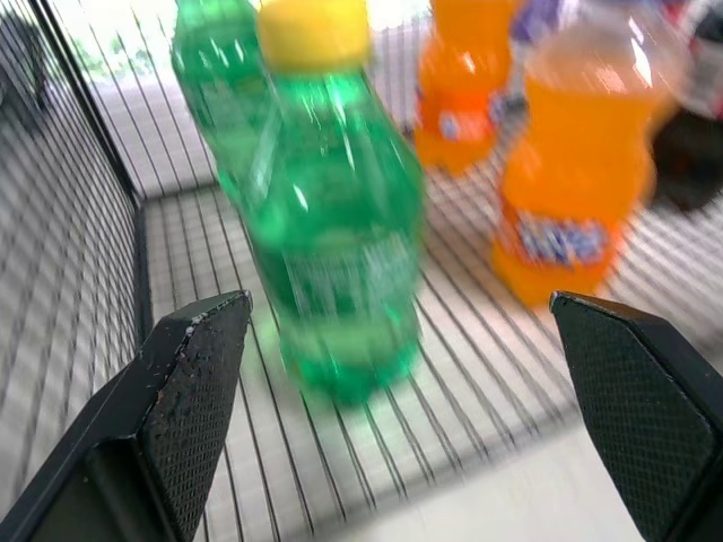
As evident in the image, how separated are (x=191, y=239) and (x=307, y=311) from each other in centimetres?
16.7

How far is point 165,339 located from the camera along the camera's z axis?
71 mm

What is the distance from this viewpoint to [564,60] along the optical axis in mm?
167

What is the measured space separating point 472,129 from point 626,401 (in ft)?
0.82

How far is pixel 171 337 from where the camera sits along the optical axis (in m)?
0.07

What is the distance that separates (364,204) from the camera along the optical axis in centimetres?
13.3

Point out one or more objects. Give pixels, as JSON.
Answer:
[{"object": "bottle", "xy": [334, 225]}]

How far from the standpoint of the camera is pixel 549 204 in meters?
0.19

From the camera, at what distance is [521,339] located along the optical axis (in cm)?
22.3

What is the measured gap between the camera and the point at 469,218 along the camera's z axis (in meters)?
0.29

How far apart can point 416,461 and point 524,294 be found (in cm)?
10.3

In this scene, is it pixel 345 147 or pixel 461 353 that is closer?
pixel 345 147

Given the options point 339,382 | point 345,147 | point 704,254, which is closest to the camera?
point 345,147

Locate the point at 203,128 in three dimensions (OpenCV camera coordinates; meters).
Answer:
(-0.090, -0.083, 0.254)

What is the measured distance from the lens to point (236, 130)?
0.831ft

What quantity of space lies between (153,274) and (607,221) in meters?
0.24

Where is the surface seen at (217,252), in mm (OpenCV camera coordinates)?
(-91, -13, 281)

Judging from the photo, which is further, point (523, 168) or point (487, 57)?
point (487, 57)
